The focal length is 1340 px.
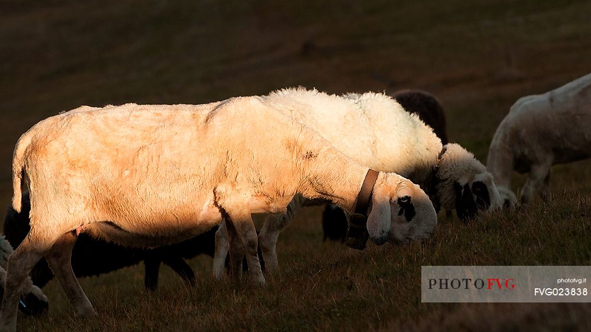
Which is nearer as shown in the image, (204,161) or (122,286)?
(204,161)

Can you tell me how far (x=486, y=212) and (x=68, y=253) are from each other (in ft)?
14.6

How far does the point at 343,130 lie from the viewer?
16.9 meters

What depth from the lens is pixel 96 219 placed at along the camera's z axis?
12820 mm

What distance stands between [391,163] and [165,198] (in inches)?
204

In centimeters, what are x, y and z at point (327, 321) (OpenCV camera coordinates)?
(23, 110, 949)

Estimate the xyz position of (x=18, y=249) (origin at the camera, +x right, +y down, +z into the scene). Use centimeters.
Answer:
(-260, 78, 1255)

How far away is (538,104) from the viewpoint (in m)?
20.5

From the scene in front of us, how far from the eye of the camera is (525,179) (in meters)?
28.8

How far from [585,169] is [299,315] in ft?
61.7

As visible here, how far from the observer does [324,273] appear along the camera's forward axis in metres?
12.2

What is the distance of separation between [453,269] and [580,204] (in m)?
2.72

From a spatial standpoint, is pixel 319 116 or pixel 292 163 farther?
pixel 319 116

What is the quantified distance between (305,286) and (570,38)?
193ft

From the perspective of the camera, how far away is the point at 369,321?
925cm

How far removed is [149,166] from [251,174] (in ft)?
3.23

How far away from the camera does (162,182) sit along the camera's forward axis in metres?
12.8

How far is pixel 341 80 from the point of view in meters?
74.5

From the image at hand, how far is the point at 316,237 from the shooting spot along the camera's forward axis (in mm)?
27500

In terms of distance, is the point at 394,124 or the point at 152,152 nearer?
the point at 152,152

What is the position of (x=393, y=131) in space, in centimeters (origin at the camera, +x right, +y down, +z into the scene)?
(128, -45, 1747)

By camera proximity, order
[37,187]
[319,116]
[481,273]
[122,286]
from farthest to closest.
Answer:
[122,286]
[319,116]
[37,187]
[481,273]

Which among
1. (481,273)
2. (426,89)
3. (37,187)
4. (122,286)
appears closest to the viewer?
(481,273)
